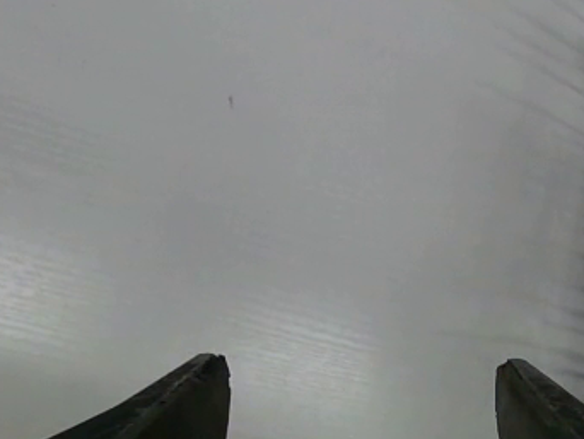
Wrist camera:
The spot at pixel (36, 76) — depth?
33.3 centimetres

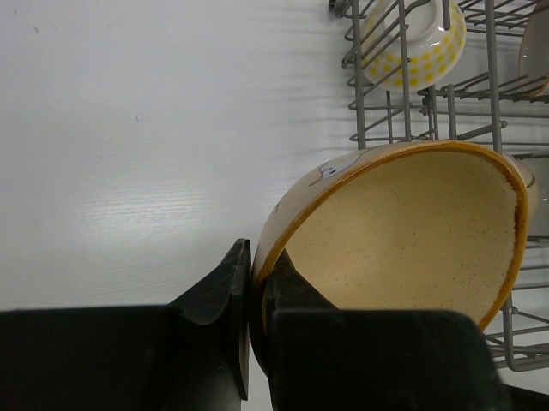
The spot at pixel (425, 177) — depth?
13.9 centimetres

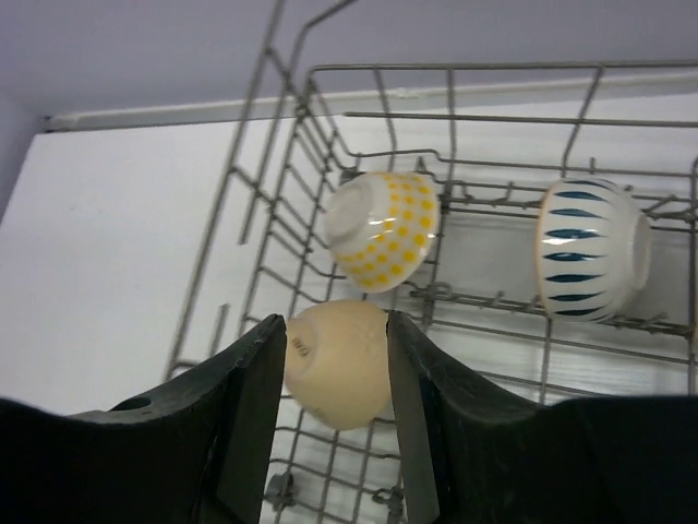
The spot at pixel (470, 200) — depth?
44.8 centimetres

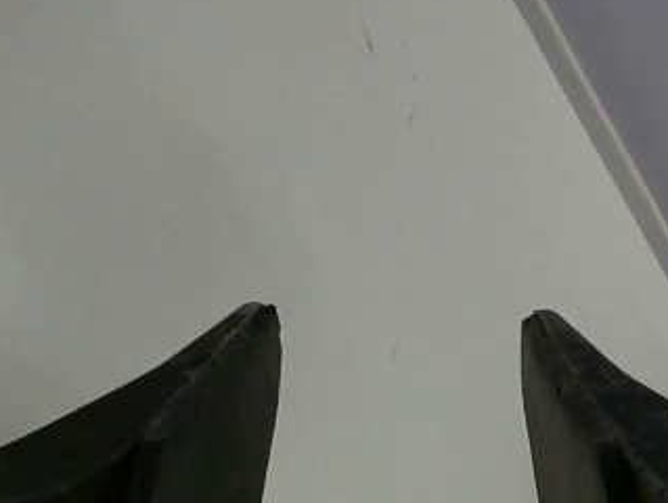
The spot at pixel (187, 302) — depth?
41.8 centimetres

